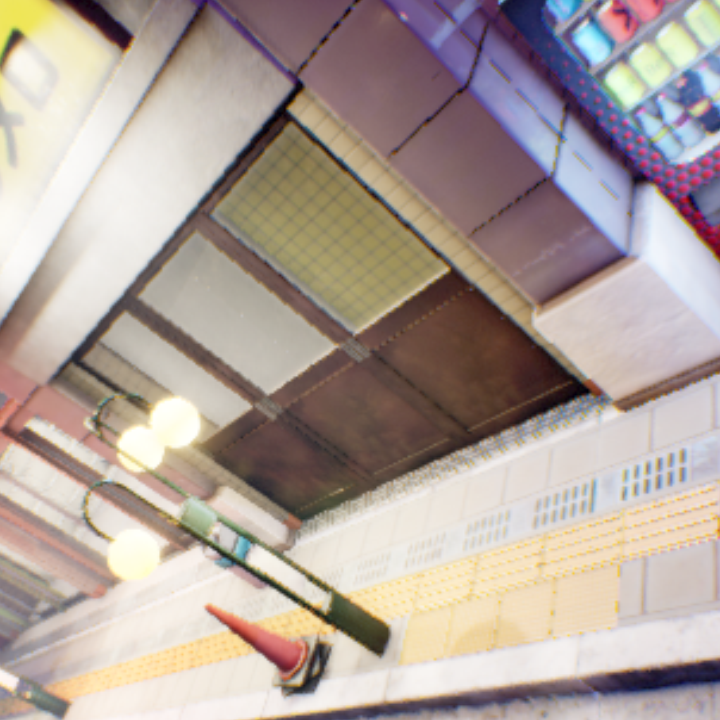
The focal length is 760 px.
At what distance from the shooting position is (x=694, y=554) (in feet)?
12.1

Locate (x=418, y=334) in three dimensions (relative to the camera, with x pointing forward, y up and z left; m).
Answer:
(5.02, 0.12, -0.34)

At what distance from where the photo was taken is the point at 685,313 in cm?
421

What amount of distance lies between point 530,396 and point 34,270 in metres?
3.36

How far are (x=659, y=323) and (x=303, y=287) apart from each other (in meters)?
5.06

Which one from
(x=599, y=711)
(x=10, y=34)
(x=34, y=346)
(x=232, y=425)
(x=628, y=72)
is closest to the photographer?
(x=599, y=711)

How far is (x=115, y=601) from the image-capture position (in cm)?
965

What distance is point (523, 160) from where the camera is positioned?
388cm

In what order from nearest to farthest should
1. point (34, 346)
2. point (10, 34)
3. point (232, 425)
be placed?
point (10, 34), point (34, 346), point (232, 425)

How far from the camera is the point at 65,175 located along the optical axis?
4363mm

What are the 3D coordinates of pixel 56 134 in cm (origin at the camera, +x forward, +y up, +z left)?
(432, 123, 172)

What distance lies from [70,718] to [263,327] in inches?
208

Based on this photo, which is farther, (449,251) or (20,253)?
(20,253)

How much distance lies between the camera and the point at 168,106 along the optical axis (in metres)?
4.02

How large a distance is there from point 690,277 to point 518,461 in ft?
5.01

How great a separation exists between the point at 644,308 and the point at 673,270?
0.22 metres

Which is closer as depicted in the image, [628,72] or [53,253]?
[628,72]

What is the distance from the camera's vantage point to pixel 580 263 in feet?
13.7

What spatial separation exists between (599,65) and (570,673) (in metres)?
3.02

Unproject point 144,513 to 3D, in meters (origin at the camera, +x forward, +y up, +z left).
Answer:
(8.65, -1.85, 2.59)

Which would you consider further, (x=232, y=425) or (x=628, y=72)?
(x=232, y=425)

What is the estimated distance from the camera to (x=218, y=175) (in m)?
4.24

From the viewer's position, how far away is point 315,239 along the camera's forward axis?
839 centimetres
